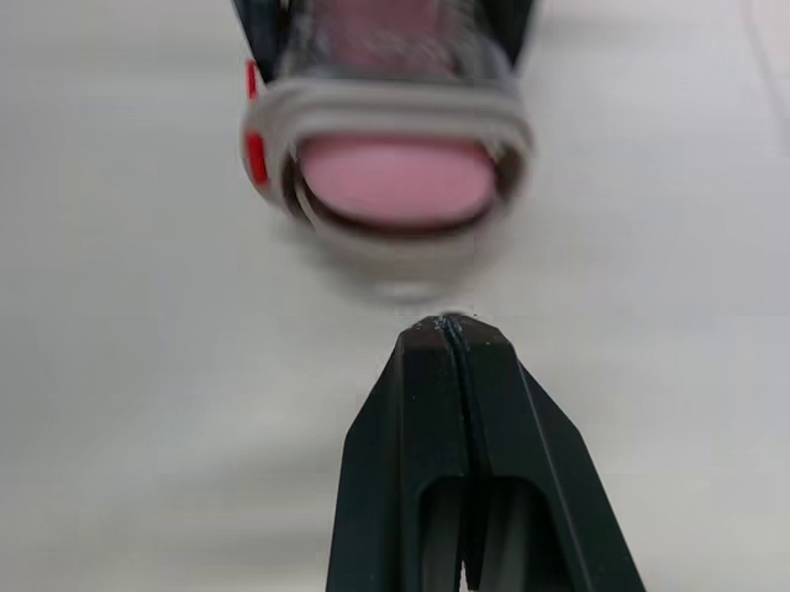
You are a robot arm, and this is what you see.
Operator: For my lab report, what is the width of the pink soap (cm)?
Robot: 2.2 cm
Operator: Along whichever side is longest, how long is the pink soap (cm)?
Robot: 4.8 cm
Operator: How far is the pink soap from me, looking through this camera (cm)?
Robot: 11.7 cm
